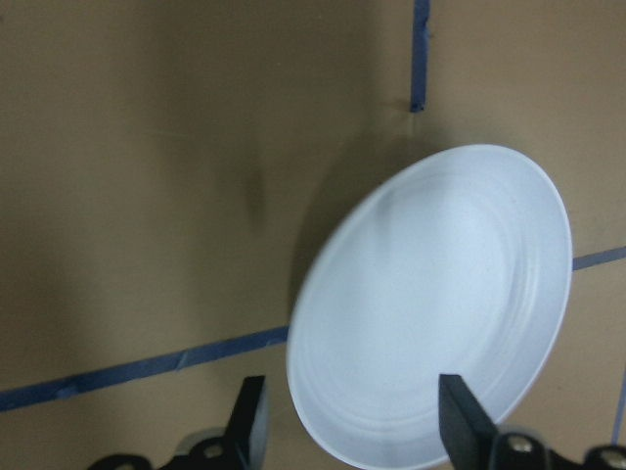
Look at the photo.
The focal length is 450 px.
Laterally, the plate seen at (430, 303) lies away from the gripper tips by 6 cm right.
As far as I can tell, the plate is 28 cm from the camera.
